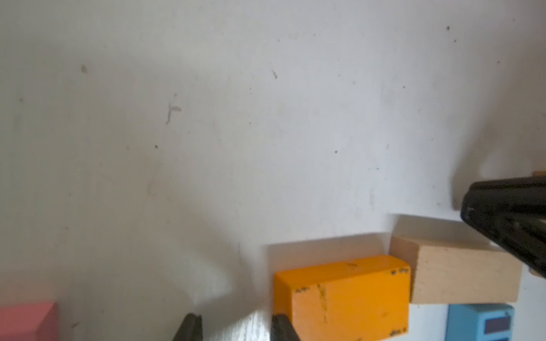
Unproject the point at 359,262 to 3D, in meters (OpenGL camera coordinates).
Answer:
(0.036, -0.038, -0.120)

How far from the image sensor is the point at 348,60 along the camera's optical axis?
116 millimetres

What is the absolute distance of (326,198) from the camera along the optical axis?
0.115 meters

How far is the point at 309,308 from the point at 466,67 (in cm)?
13.5

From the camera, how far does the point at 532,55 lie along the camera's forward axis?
0.563 feet

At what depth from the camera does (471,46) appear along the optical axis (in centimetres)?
14.8

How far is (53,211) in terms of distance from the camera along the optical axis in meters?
0.073

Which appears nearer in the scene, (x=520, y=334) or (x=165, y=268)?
(x=165, y=268)

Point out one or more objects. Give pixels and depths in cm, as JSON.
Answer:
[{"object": "wood block", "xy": [455, 274], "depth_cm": 13.4}]

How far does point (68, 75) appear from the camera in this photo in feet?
0.242

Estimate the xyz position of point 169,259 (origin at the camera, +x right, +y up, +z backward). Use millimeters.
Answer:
(-37, -30, -89)

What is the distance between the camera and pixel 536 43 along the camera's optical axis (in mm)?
173

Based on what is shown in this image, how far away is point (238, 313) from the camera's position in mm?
101

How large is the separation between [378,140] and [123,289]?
0.382 feet

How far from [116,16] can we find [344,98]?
88mm

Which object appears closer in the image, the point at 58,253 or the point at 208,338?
the point at 58,253

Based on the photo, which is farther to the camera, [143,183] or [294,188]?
[294,188]

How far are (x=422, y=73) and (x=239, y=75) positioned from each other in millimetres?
89
